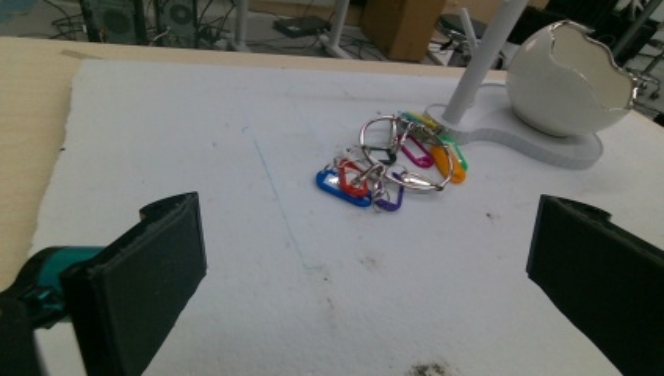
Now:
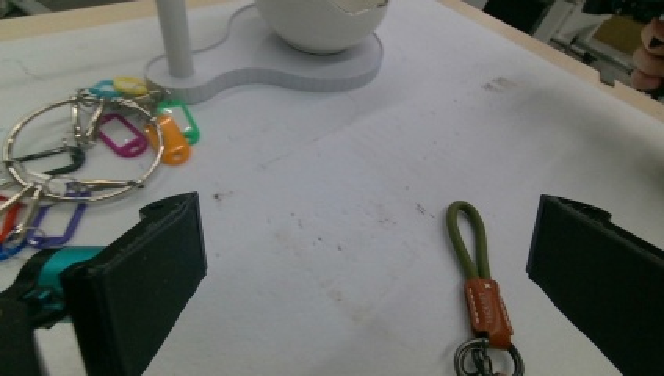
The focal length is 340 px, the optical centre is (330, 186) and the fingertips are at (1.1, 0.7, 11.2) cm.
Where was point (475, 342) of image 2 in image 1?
out of view
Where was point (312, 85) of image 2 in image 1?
[545, 156]
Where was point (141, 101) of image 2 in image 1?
[432, 131]
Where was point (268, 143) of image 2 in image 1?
[517, 189]
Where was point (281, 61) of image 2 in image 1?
[519, 131]
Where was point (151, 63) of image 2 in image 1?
[428, 107]
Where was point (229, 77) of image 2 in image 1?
[482, 132]
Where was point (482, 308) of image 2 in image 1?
out of view
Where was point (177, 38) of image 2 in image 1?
[466, 94]
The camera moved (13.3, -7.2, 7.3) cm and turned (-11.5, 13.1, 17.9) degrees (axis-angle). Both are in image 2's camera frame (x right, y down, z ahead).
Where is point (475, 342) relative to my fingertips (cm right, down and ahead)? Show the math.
Match in image 1: out of view, so can't triangulate
Depth by eye ~ 18.4 cm
Right of the camera = (x - centre x) * depth / focal length = (475 - 330) * 18.4 / 340 = 7.8 cm
Down from the camera = (y - centre y) * depth / focal length = (342 - 186) * 18.4 / 340 = 8.4 cm
Offset = (right, down, depth) - fingertips = (7.8, 8.4, 18.4) - (1.1, 0.7, 11.2) = (6.7, 7.7, 7.2) cm
Between the fingers? no
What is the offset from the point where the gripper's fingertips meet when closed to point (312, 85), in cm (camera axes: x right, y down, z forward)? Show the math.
Match in image 1: (545, 156)
Lens distortion: small
With the camera's turn undone = (545, 156) rotated by (11.5, -13.1, -17.9) degrees = (430, 42)
Disparity in x = 430 - 312 = 118 px
Pixels from centre = 430 - 330 = 100 px
Depth = (focal length * move right - pixels from centre * move ahead) / disparity = (340 * 13.3 - 100 * 7.3) / 118 = (4522 - 730) / 118 = 3792 / 118 = 32.1 cm
Right of the camera = (x - centre x) * depth / focal length = (312 - 330) * 32.1 / 340 = -1.7 cm
Down from the camera = (y - centre y) * depth / focal length = (85 - 186) * 32.1 / 340 = -9.5 cm
Offset = (right, down, depth) - fingertips = (-1.7, -9.5, 32.1) - (1.1, 0.7, 11.2) = (-2.8, -10.2, 20.9) cm
Between the fingers? no
